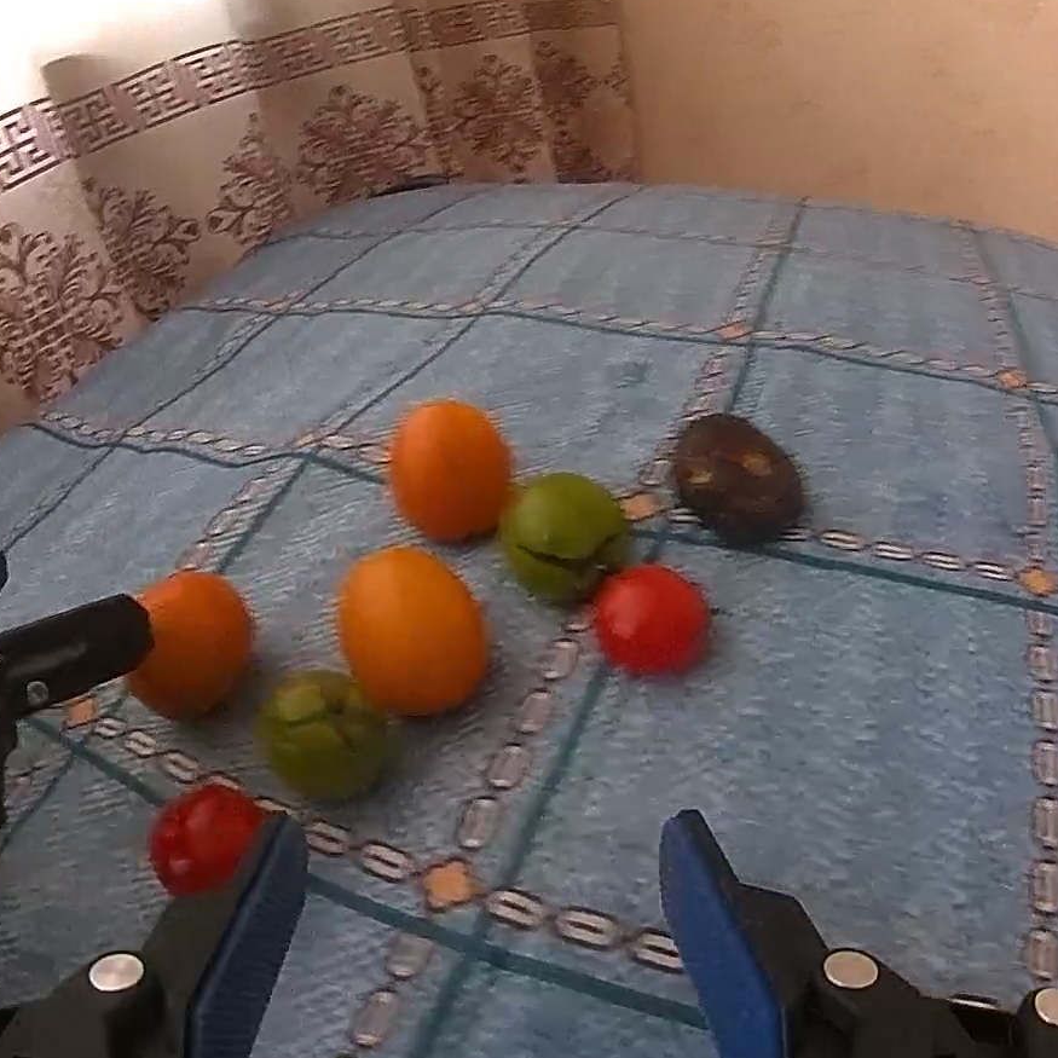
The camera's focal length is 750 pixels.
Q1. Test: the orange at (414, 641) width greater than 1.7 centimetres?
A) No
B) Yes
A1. B

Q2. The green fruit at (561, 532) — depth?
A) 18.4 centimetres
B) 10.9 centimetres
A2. A

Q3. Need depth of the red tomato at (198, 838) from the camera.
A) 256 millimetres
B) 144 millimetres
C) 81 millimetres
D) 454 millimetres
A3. B

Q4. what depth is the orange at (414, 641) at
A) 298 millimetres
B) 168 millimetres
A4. B

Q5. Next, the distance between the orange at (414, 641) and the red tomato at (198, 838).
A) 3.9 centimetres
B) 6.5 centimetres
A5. B

